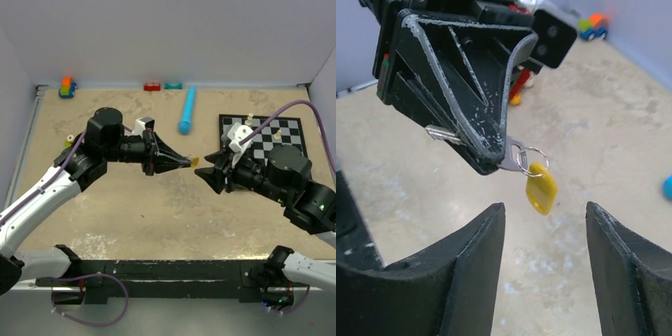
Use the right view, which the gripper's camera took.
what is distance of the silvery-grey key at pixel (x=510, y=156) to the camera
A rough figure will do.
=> About 161 mm
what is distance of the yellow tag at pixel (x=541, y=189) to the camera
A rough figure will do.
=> About 165 mm
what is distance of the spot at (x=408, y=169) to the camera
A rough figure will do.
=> About 600 mm
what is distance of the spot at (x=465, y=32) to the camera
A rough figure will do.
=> About 181 mm
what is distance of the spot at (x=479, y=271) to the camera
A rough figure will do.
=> About 95 mm
